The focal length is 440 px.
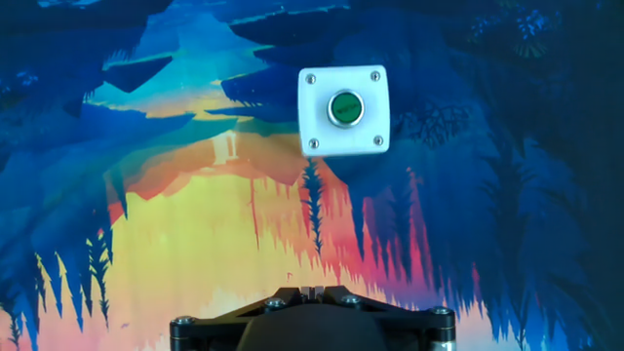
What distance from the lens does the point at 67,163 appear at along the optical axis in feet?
1.357

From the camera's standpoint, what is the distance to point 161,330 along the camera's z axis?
41.9 cm

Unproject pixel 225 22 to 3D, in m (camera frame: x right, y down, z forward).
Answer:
(-0.086, -0.152, 0.422)

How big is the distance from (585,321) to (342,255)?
0.828ft

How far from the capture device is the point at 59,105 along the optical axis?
41.4 cm

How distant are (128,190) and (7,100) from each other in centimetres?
14.0

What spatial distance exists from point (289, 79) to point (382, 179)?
5.24 inches

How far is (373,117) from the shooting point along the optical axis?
1.169ft

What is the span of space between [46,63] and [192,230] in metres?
0.208

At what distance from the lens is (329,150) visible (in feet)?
1.176

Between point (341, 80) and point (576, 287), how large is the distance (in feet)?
1.032

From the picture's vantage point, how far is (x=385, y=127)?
0.357 metres

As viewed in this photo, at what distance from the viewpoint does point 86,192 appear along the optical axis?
1.359ft

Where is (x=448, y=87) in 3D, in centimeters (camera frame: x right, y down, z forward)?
(13.0, -9.2, 43.2)

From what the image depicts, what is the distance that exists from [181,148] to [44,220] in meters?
0.143

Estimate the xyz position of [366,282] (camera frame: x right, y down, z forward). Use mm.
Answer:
(49, 98, 429)

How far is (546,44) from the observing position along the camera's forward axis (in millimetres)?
438

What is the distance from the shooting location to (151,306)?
418 mm
